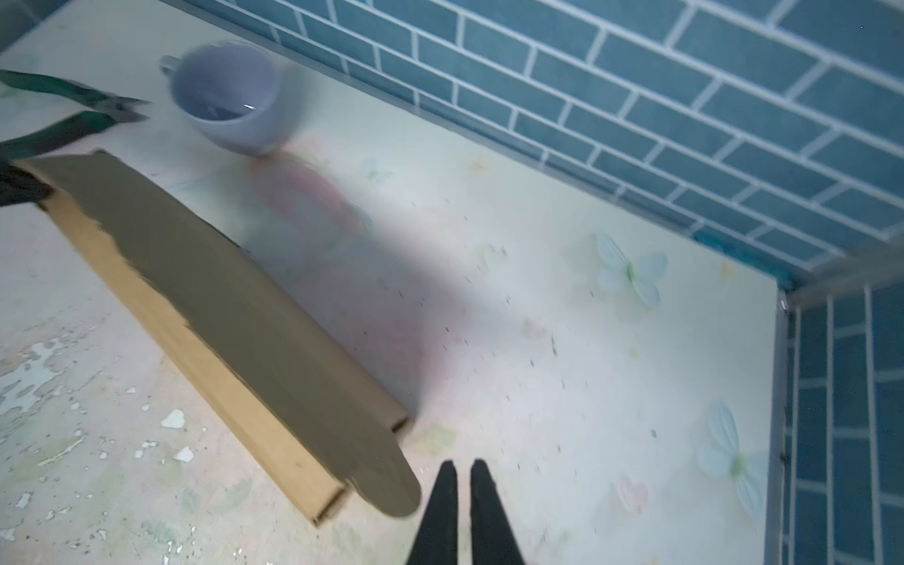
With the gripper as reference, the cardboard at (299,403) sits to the left.
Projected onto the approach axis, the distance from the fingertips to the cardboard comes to 65 millimetres.
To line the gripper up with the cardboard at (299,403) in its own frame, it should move 83 millimetres left and 35 millimetres down.
